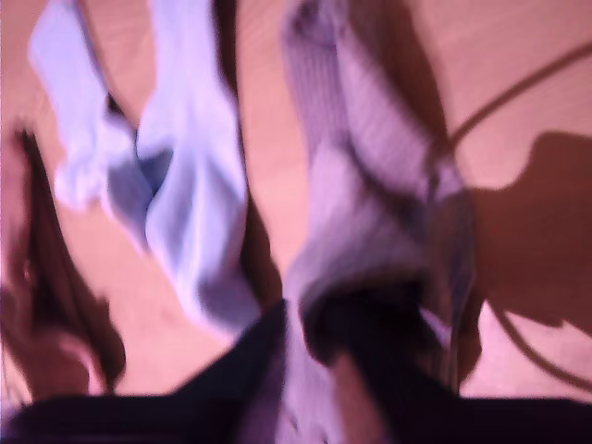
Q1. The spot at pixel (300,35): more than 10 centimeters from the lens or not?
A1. Yes

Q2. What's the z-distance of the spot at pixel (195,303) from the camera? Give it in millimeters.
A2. About 203 millimeters

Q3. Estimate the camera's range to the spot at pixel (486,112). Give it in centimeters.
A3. About 16.2 centimeters

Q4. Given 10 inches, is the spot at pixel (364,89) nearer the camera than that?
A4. Yes

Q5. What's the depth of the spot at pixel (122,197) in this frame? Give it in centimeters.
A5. About 23.2 centimeters

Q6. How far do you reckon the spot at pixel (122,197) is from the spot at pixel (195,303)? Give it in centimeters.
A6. About 7.7 centimeters

